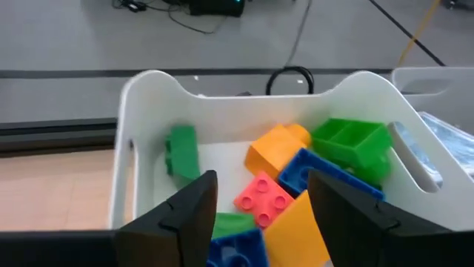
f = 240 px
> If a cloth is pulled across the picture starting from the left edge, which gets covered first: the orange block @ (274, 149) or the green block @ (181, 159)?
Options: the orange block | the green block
the green block
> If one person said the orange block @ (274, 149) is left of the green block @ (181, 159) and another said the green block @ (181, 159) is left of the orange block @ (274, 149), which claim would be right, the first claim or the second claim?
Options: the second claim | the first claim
the second claim
